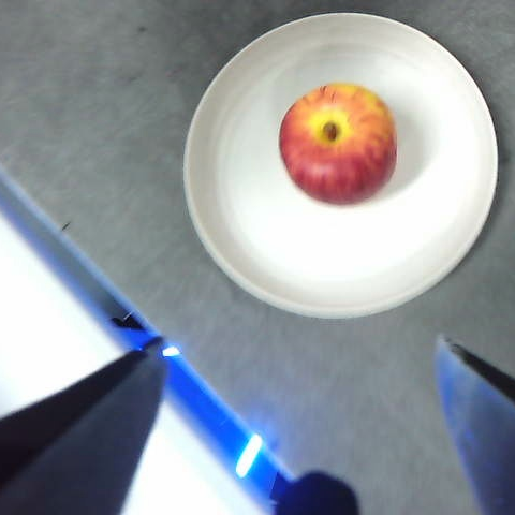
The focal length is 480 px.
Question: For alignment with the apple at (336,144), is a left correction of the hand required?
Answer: no

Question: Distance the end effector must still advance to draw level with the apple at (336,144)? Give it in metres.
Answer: 0.16 meters

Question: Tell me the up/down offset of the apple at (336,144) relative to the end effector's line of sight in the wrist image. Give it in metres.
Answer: up: 0.03 meters

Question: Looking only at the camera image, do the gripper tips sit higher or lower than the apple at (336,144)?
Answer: lower

